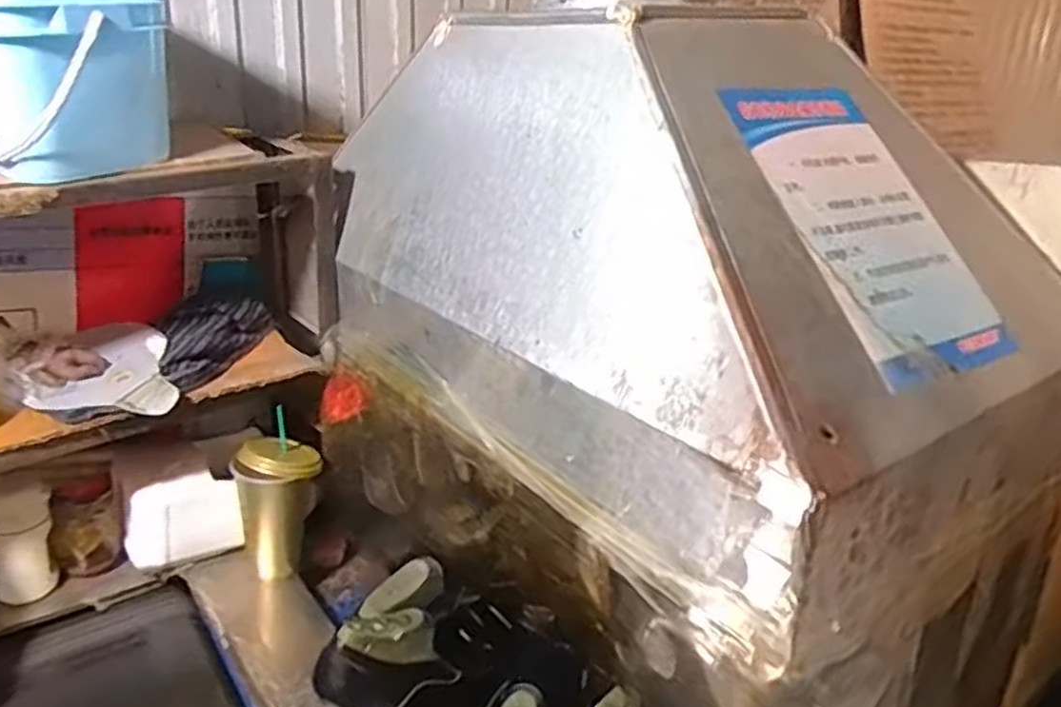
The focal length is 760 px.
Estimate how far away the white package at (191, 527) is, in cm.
104.4
